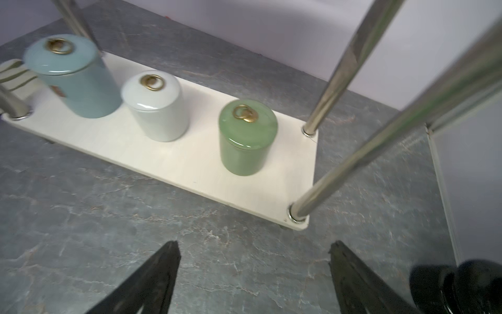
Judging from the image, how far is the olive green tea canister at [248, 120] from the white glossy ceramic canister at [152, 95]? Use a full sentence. The vector from the olive green tea canister at [248, 120] to the white glossy ceramic canister at [152, 95] has a length of 131 millimetres.
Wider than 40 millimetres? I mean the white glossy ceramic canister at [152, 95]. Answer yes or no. yes
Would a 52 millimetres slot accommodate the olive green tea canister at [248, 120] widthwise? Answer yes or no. no
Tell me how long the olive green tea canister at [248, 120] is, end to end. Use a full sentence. The longest measurement of the olive green tea canister at [248, 120] is around 106 millimetres.
